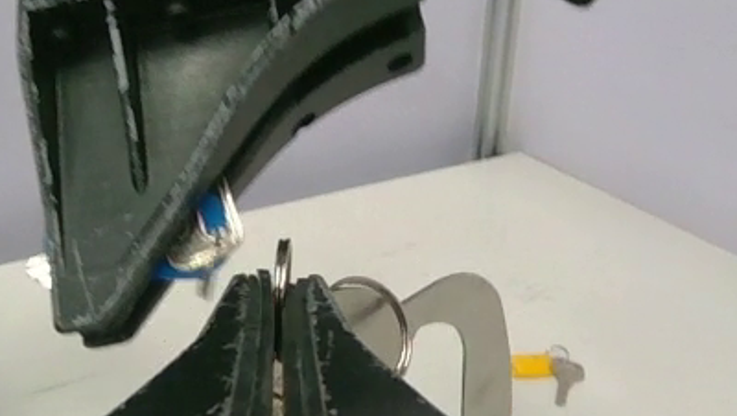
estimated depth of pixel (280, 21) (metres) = 0.184
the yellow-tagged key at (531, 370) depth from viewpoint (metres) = 0.623
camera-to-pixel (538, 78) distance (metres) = 0.991
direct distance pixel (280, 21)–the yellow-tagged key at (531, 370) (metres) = 0.491
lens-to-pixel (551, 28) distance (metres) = 0.954
